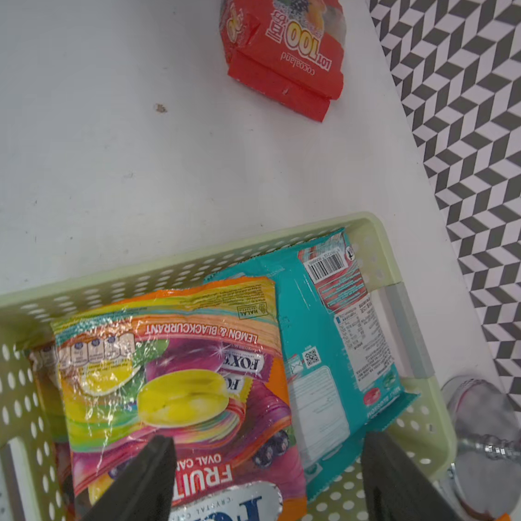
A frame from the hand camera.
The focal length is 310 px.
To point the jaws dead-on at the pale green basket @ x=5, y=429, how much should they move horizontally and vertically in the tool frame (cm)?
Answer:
left 12.7 cm and down 4.8 cm
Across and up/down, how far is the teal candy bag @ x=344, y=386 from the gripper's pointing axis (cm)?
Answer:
right 7.1 cm and down 10.8 cm
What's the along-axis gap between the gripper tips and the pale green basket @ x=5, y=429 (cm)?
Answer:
4.0 cm
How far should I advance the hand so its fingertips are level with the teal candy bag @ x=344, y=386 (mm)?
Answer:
124 mm
